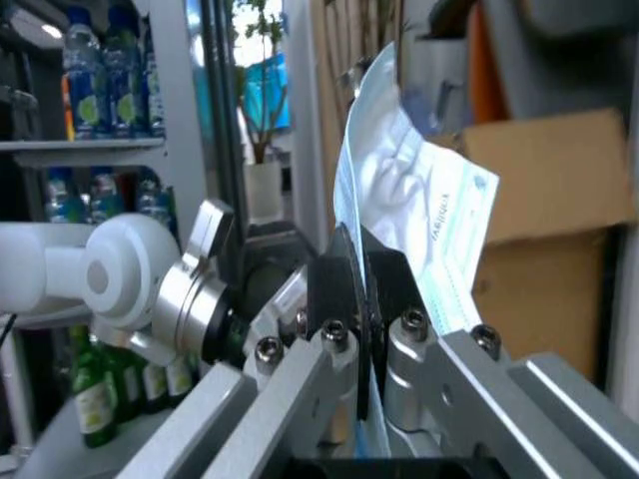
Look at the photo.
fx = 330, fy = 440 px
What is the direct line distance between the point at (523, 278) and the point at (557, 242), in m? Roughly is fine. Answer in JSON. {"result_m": 0.09}
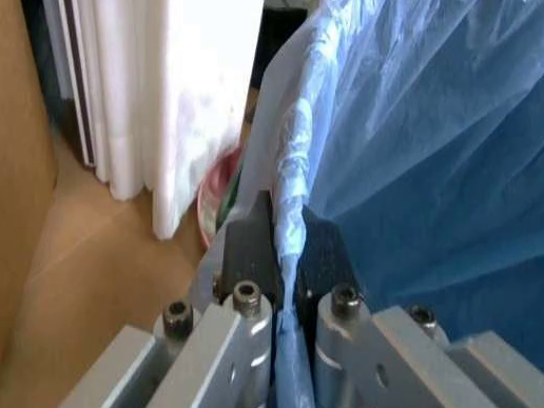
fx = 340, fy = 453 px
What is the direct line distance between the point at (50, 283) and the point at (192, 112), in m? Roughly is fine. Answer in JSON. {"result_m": 0.25}
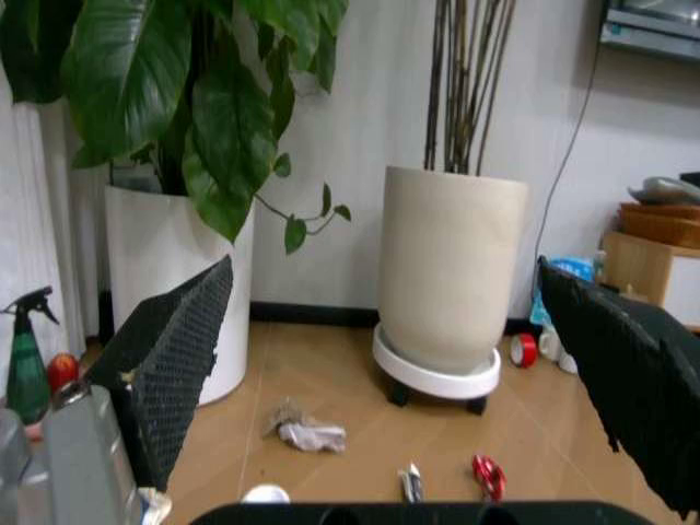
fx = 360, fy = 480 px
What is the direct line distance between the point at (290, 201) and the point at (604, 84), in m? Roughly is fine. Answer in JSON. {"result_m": 1.35}
